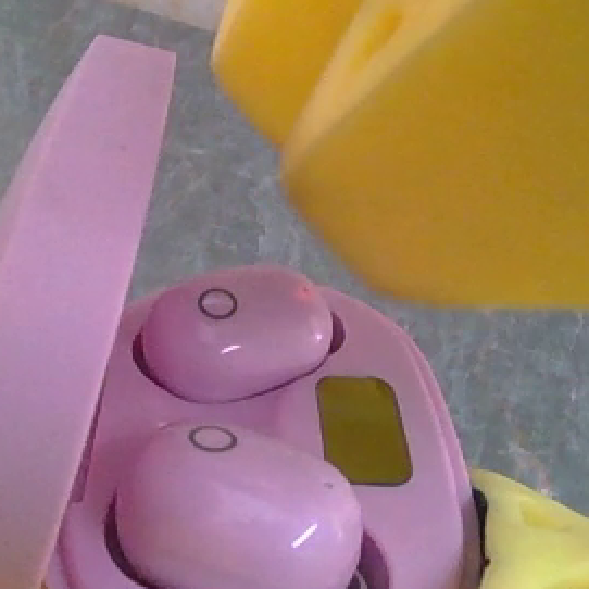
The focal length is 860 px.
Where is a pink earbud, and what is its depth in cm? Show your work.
Location: (237, 331)
Edge pixels: (147, 358), (328, 306)
Size in pixels = √((328 − 147)² + (358 − 306)²) = 188 px
Actual size ≈ 2.1 cm
Distance = focal length × actual size ÷ size in pixels = 860 × 2.1 ÷ 188 = 9.6 cm
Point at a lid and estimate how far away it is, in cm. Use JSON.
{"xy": [9, 427], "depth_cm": 5.0}
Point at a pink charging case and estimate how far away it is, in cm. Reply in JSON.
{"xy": [48, 405], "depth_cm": 5.0}
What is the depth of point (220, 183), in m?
0.615
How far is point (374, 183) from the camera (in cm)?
6.0
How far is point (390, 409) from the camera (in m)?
0.088
